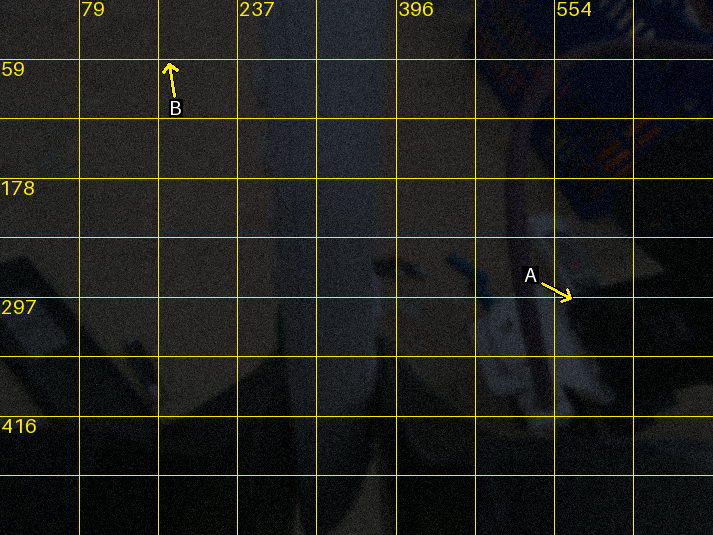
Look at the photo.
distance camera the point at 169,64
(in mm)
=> about 411 millimeters
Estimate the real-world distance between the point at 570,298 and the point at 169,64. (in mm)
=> about 396 millimeters
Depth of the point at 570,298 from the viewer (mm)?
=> about 250 millimeters
